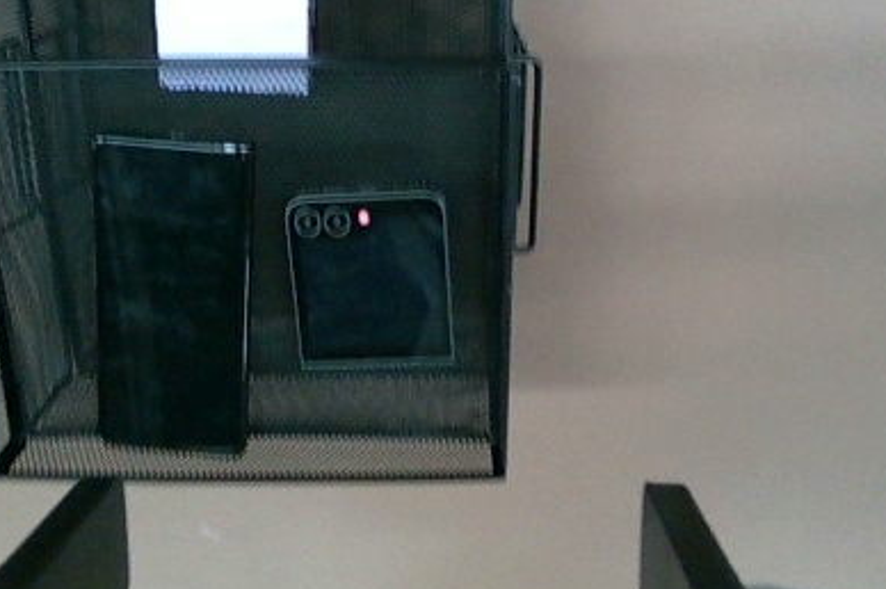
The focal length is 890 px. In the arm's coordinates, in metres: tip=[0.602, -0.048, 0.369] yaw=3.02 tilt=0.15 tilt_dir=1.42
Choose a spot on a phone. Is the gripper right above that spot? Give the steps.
Phone: at (174, 202)
Going straight down, the gripper lands at: (428, 119)
Gap right in the image ≈ -0.110 m
Gap up in the image ≈ -0.009 m
Image right, in the arm's axes = (cos(yaw), sin(yaw)) = (cos(3.02), sin(3.02)) = (-0.993, 0.121)
Image up, in the arm's axes = (-sin(yaw), cos(yaw)) = (-0.121, -0.993)
Move = gap right · image right + gap up · image up = -0.110 · (-0.993, 0.121) + (-0.009) · (-0.121, -0.993) = (0.110, -0.004) m
New position = tip + move = (0.602, -0.048) + (0.110, -0.004) = (0.712, -0.052) m
Length of the move = √(0.110² + (-0.004)²) = 0.110 m
Lined up (within 0.02 m)? 0.110 ≥ 0.02, so no
